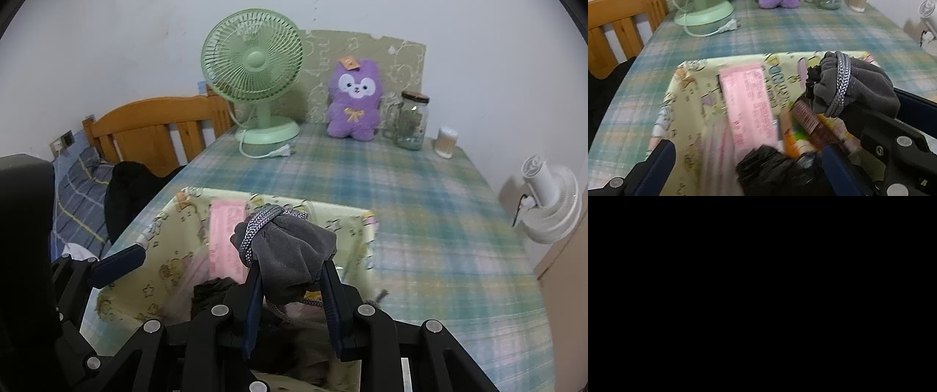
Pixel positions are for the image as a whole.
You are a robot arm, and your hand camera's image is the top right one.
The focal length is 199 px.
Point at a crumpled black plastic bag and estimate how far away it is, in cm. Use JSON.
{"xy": [784, 181], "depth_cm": 13.2}
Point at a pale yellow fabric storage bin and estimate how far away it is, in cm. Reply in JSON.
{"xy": [687, 114], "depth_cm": 17.3}
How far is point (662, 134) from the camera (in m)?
0.13
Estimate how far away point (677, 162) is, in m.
0.14
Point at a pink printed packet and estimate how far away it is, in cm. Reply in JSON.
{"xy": [748, 98], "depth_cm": 17.7}
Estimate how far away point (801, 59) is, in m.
0.18
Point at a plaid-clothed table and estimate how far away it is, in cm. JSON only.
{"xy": [810, 30], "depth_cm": 42.3}
